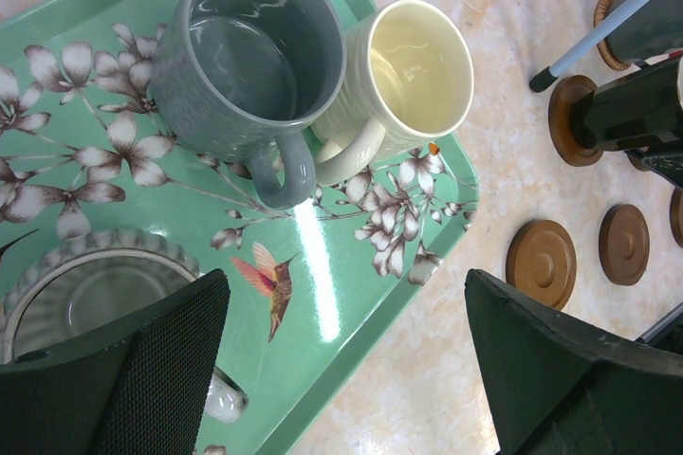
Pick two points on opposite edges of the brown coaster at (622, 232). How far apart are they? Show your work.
Real span ~ 10.6 cm
Edge pixels: (624, 205), (624, 284)
Span in the image = 284 - 205 = 79 px
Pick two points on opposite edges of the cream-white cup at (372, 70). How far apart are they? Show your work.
Real span ~ 8.4 cm
Edge pixels: (353, 27), (408, 149)
Span in the image = sqrt((408 - 353)**2 + (149 - 27)**2) = 134 px
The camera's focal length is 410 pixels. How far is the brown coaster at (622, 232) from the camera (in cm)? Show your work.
Distance from the camera = focal length * real span / span in the image = 410 * 10.6 / 79 = 55.0 cm
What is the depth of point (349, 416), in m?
0.338
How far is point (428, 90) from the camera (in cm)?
32.0
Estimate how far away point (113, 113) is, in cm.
25.0
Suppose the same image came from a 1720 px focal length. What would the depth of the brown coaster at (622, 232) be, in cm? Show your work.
Distance from the camera = focal length * real span / span in the image = 1720 * 10.6 / 79 = 230.8 cm
